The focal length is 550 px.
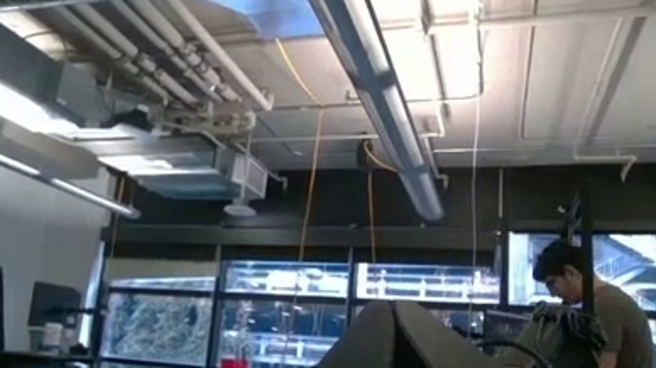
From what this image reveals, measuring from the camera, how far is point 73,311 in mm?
3900

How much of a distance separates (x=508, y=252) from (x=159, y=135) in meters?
3.11

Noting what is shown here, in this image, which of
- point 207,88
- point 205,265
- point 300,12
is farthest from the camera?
point 205,265

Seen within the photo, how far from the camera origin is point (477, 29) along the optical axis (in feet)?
10.47

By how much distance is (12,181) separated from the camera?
192.21 inches

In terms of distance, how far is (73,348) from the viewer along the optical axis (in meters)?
3.89

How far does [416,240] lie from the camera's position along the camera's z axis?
4.89m

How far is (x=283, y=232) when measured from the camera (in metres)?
5.26

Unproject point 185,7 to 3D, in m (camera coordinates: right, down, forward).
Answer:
(-0.831, -1.023, 3.321)

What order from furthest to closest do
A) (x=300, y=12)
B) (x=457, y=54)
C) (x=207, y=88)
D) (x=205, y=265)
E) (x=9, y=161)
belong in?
(x=205, y=265), (x=9, y=161), (x=207, y=88), (x=457, y=54), (x=300, y=12)

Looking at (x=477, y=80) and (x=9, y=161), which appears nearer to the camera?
(x=477, y=80)

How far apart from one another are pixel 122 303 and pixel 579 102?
4483mm

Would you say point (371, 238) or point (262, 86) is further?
point (371, 238)

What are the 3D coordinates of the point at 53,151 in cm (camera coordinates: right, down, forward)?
(-239.0, -27.8, 488.0)

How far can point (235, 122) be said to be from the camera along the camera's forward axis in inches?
177.07

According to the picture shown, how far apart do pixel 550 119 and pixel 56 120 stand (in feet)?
11.56

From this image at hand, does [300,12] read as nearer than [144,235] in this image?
Yes

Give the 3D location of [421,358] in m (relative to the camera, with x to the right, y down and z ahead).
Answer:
(0.014, 0.026, 0.079)

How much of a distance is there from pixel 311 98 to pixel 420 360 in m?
4.22

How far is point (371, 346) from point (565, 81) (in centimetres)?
401.1

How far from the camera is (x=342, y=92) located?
413.4 cm

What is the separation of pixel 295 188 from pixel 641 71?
123.21 inches

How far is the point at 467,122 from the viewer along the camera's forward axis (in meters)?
4.26
